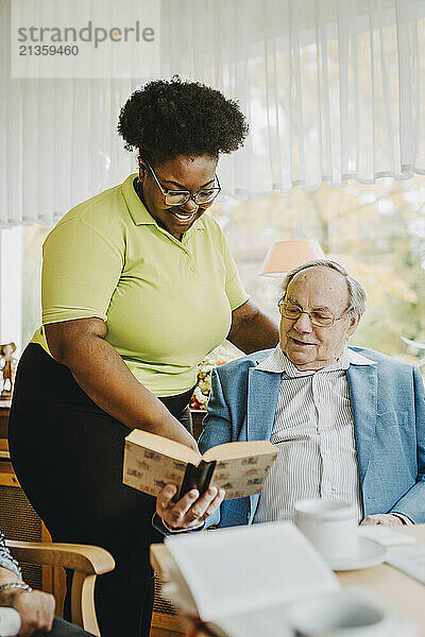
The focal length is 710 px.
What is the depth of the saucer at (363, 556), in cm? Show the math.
Edges: (335, 571), (372, 539)
Real size ~ 7.0 cm
Apparent size = sqrt((372 - 335)**2 + (571 - 539)**2) = 49 px
Distance = focal length * real size / apparent size = 710 * 7.0 / 49 = 101.4 cm
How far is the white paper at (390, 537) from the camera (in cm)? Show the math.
Edges: (359, 533), (415, 539)
Real size ~ 9.1 cm
Apparent size = sqrt((415 - 359)**2 + (539 - 533)**2) = 56 px
Distance = focal length * real size / apparent size = 710 * 9.1 / 56 = 115.4 cm
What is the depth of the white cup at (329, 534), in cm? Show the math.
Edges: (293, 520), (357, 521)
Real size ~ 9.2 cm
Apparent size = sqrt((357 - 293)**2 + (521 - 520)**2) = 64 px
Distance = focal length * real size / apparent size = 710 * 9.2 / 64 = 102.1 cm
